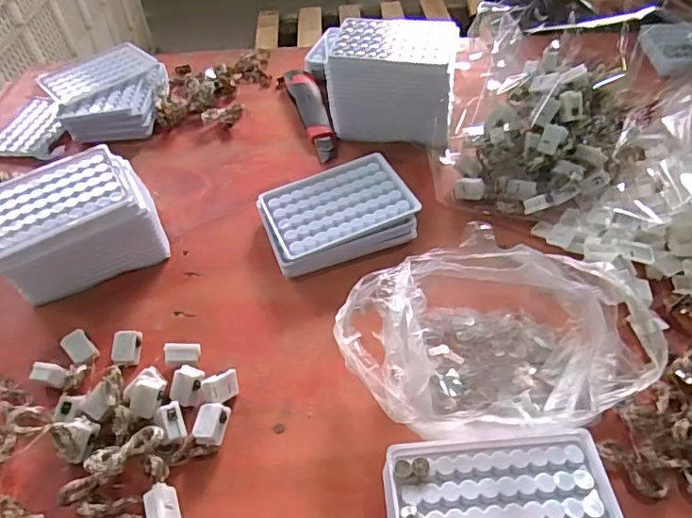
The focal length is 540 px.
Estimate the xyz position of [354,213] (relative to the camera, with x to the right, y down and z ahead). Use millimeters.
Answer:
(8, -42, 501)

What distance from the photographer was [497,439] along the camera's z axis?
0.349 m

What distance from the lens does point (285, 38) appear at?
1.796 m

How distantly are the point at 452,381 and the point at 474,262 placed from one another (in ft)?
0.319

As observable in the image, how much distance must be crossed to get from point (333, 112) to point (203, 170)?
16.0 cm

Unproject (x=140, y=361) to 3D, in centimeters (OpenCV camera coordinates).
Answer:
(-16.6, 8.3, 43.9)

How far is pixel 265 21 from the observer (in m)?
1.805

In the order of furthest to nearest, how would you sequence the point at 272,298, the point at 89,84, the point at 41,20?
the point at 41,20 > the point at 89,84 > the point at 272,298

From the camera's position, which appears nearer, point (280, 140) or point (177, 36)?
point (280, 140)

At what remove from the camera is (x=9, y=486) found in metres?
0.385

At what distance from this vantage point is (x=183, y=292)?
490 mm

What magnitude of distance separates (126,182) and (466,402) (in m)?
0.343

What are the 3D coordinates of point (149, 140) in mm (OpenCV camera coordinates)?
(-233, -140, 645)

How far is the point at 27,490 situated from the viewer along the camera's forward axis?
38.6 cm

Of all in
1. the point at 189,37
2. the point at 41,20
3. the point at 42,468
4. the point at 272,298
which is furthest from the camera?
the point at 189,37

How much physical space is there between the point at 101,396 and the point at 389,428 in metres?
0.210

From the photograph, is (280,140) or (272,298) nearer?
(272,298)

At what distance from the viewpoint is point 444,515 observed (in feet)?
1.056

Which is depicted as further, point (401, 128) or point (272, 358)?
point (401, 128)

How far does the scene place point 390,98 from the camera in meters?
0.577

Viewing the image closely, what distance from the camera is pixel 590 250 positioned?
46.8 cm

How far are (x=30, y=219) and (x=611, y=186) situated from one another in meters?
0.523

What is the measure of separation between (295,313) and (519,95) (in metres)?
0.310
